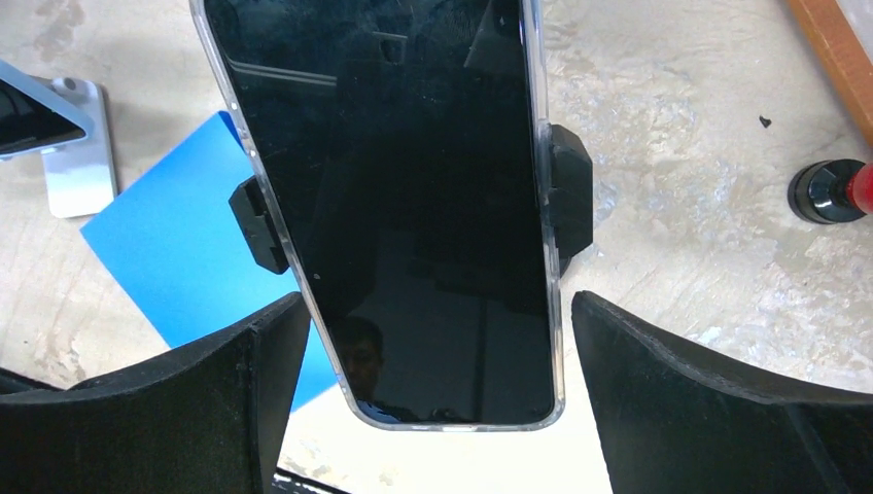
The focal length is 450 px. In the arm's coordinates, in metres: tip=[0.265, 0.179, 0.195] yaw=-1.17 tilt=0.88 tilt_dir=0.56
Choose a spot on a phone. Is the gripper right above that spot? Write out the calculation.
Phone: at (383, 90)
Where the gripper would land: (440, 299)
Gap right in the image ~ -0.003 m
Gap up in the image ~ 0.054 m
Image right, in the arm's axes = (cos(yaw), sin(yaw)) = (cos(-1.17), sin(-1.17)) = (0.390, -0.921)
Image up, in the arm's axes = (-sin(yaw), cos(yaw)) = (0.921, 0.390)
Move = gap right * image right + gap up * image up = -0.003 * (0.390, -0.921) + 0.054 * (0.921, 0.390) = (0.049, 0.024) m
Target = tip + move = (0.265, 0.179) + (0.049, 0.024) = (0.314, 0.203) m
Distance to move = sqrt(0.049**2 + 0.024**2) = 0.055 m
Lined up (within 0.02 m)? 0.055 >= 0.02, so no
